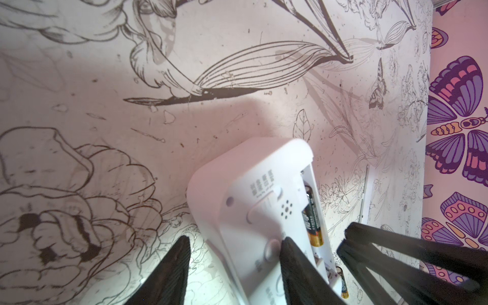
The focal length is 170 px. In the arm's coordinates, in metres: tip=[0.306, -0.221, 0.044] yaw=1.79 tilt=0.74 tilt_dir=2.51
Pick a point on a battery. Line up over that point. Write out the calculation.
Battery: pixel (309, 213)
Spot straight below the gripper: (235, 246)
Gap right in the image ~ 0.055 m
Gap up in the image ~ 0.009 m
Image right, in the arm's axes = (cos(yaw), sin(yaw)) = (cos(1.79), sin(1.79)) = (-0.217, 0.976)
Image up, in the arm's axes = (-sin(yaw), cos(yaw)) = (-0.976, -0.217)
Move = gap right * image right + gap up * image up = 0.055 * (-0.217, 0.976) + 0.009 * (-0.976, -0.217) = (-0.021, 0.052) m
New position = tip + move = (0.306, -0.221) + (-0.021, 0.052) = (0.285, -0.169) m
Length of the move = sqrt((-0.021)**2 + 0.052**2) = 0.056 m
Lined up before moving (within 0.02 m)? 0.056 >= 0.02, so no
